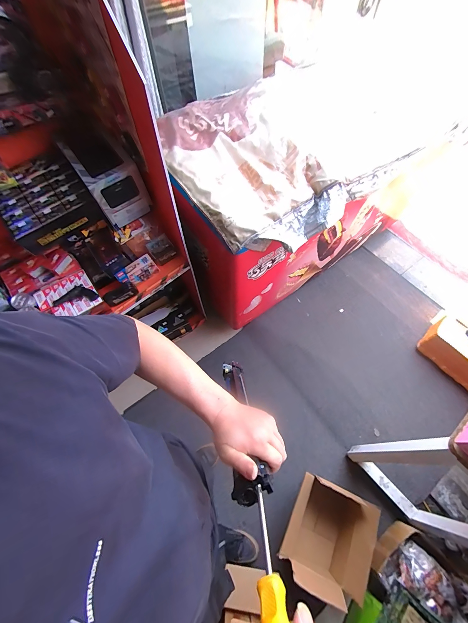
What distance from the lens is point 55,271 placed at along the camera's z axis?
38.41 inches

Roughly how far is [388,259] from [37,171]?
1957 millimetres

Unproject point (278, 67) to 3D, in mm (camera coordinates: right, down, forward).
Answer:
(245, -1323, 1420)

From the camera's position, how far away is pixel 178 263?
3.550ft

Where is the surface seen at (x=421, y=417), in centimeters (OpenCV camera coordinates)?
(92.0, 51.9, 127.6)

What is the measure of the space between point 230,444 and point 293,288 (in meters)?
1.245

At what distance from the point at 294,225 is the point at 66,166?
78.5 cm

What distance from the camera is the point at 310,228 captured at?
95.5 cm

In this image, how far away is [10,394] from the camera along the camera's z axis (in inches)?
8.50

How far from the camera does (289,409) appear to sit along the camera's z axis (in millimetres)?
1319

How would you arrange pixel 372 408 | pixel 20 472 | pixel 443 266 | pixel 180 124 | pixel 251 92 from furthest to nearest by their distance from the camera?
pixel 443 266, pixel 372 408, pixel 251 92, pixel 180 124, pixel 20 472

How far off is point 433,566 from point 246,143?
68.91 inches

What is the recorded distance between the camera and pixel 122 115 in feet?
2.295

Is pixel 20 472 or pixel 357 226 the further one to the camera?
pixel 357 226

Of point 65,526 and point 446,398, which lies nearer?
point 65,526

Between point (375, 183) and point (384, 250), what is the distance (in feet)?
3.092

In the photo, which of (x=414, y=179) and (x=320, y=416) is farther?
(x=414, y=179)

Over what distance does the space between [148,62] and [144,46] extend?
0.048m

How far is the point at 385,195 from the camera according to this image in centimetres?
131.9

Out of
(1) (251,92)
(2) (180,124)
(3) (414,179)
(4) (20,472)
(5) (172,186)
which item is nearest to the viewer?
(4) (20,472)

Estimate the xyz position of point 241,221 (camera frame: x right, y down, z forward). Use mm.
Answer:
(25, -287, 835)

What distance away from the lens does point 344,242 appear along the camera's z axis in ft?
4.874

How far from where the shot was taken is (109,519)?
23.3cm
